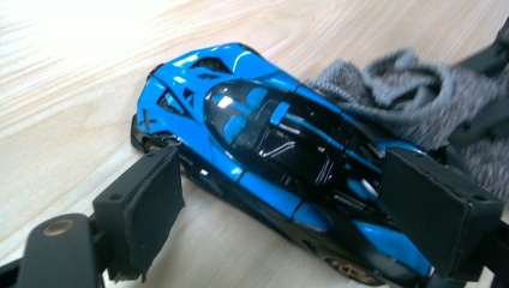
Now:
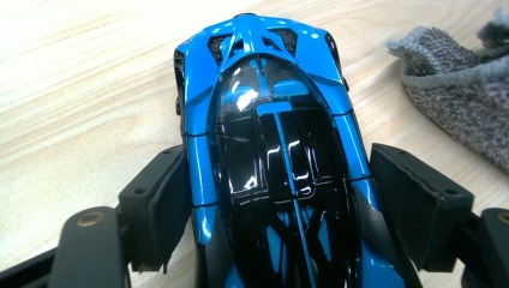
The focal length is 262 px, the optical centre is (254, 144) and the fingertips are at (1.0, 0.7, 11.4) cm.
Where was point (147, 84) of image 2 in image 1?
[97, 74]
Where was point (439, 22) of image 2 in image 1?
[330, 13]
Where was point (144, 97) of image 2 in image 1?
[97, 86]
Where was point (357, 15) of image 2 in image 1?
[271, 9]
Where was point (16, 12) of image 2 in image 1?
out of view
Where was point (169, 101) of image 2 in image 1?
[124, 86]
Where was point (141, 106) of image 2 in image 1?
[95, 93]
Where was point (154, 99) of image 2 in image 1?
[107, 86]
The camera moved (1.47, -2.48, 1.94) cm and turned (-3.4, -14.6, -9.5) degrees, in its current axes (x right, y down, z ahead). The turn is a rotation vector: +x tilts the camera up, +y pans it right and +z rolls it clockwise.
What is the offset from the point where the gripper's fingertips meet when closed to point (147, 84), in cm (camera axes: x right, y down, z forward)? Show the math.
In image 1: (97, 74)
Lens distortion: small
Corrected for the turn = (97, 74) rotated by (3.4, 14.6, 9.5) degrees = (188, 47)
Disparity in x = 188 - 147 = 41 px
Pixels from centre = 188 - 254 = -66 px
Depth = (focal length * move right - pixels from centre * move ahead) / disparity = (262 * 1.47 - (-66) * 1.94) / 41 = (385.14 - (-128.04)) / 41 = 513.18 / 41 = 12.5 cm
Right of the camera = (x - centre x) * depth / focal length = (147 - 254) * 12.5 / 262 = -5.1 cm
Down from the camera = (y - centre y) * depth / focal length = (84 - 144) * 12.5 / 262 = -2.9 cm
Offset = (right, down, depth) - fingertips = (-5.1, -2.9, 12.5) - (1.0, 0.7, 11.4) = (-6.1, -3.6, 1.1) cm
Would the fingertips close on that exact spot? no
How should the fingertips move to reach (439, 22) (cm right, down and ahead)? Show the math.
In image 1: (330, 13)
Lens distortion: small
Corrected for the turn = (330, 13) rotated by (3.4, 14.6, 9.5) degrees = (441, -3)
Disparity in y = -3 - 22 = -25 px
Pixels from centre = -3 - 144 = -147 px
Depth = (focal length * move down - pixels from centre * move ahead) / disparity = (262 * (-2.48) - (-147) * 1.94) / (-25) = (-649.76 - (-285.18)) / (-25) = -364.58 / (-25) = 14.6 cm
Right of the camera ≈ 10.5 cm
Down from the camera ≈ -6.9 cm
Offset = (right, down, depth) - fingertips = (10.5, -6.9, 14.6) - (1.0, 0.7, 11.4) = (9.5, -7.6, 3.2) cm
Would the fingertips close on that exact spot? no
